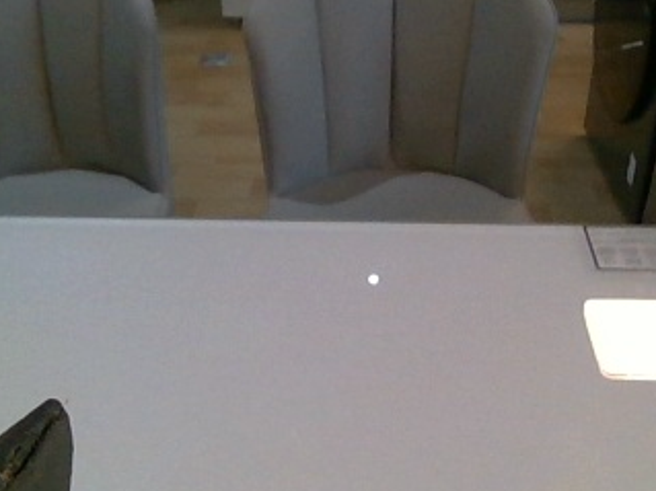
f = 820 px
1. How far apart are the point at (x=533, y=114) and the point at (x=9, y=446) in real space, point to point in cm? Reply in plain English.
Roughly 118.9 centimetres.
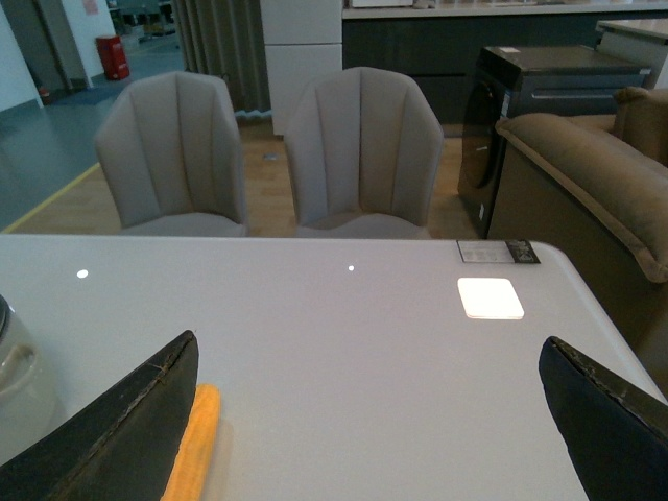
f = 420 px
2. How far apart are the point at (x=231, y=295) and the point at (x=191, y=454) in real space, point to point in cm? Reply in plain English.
Roughly 31.8 centimetres.
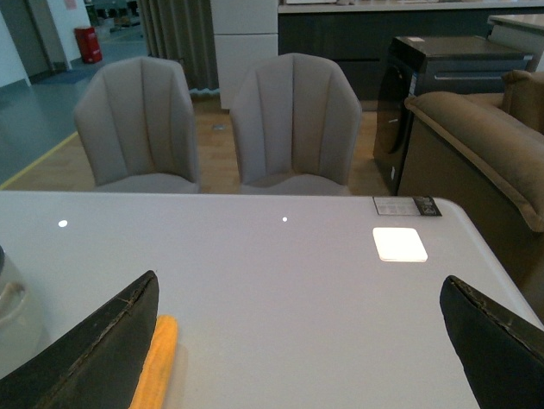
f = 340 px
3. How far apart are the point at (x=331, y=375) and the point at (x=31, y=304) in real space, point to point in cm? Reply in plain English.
Roughly 39.1 centimetres.
